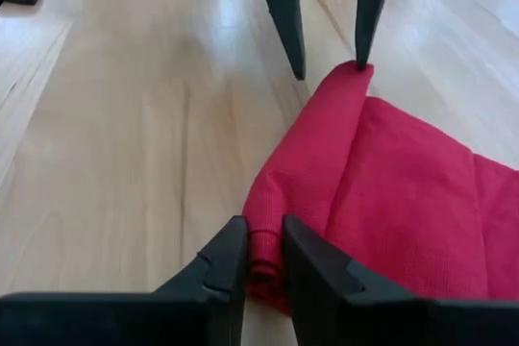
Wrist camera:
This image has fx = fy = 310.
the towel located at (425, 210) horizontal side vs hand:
right
